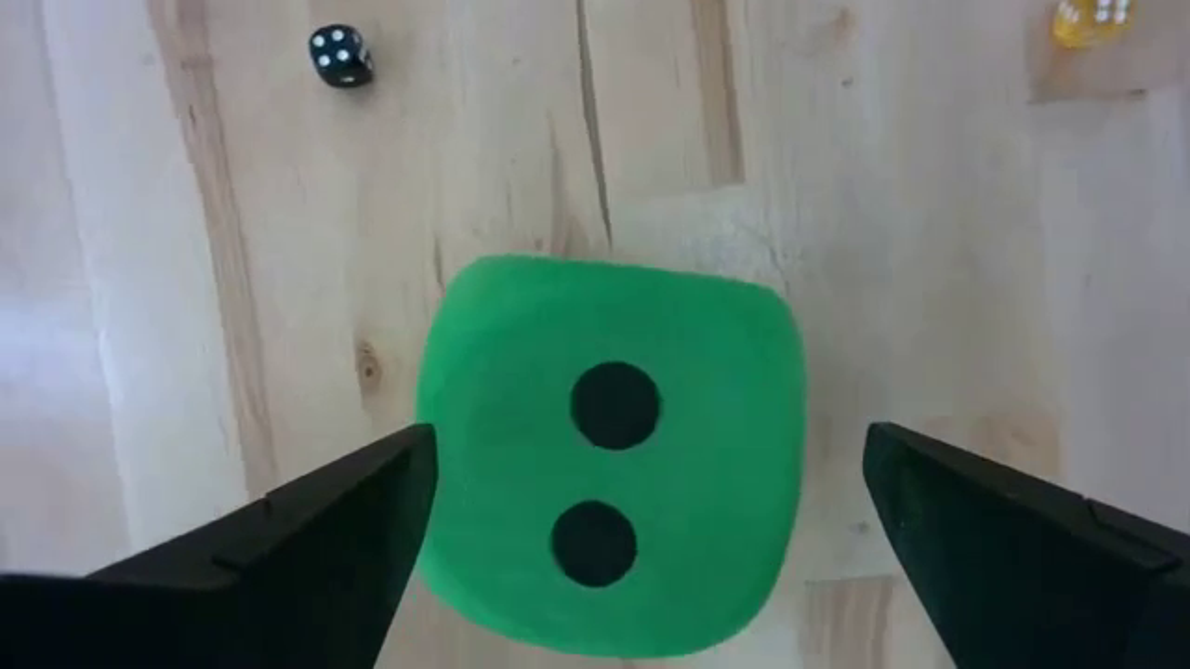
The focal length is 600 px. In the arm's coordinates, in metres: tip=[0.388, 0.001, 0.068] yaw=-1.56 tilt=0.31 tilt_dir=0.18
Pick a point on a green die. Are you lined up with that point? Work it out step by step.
Green die: at (614, 456)
Where the gripper would land: (655, 441)
Gap right in the picture ≈ -0.007 m
Gap up in the picture ≈ -0.003 m
Picture right, in the arm's axes = (cos(yaw), sin(yaw)) = (cos(-1.56), sin(-1.56)) = (0.011, -1.000)
Picture up, in the arm's axes = (-sin(yaw), cos(yaw)) = (1.000, 0.011)
Move = gap right × picture right + gap up × picture up = -0.007 × (0.011, -1.000) + (-0.003) × (1.000, 0.011) = (-0.003, 0.007) m
Target = tip + move = (0.388, 0.001) + (-0.003, 0.007) = (0.385, 0.008) m
Distance to move = √((-0.003)² + 0.007²) = 0.008 m
Lined up (within 0.02 m)? 0.008 < 0.02, so yes
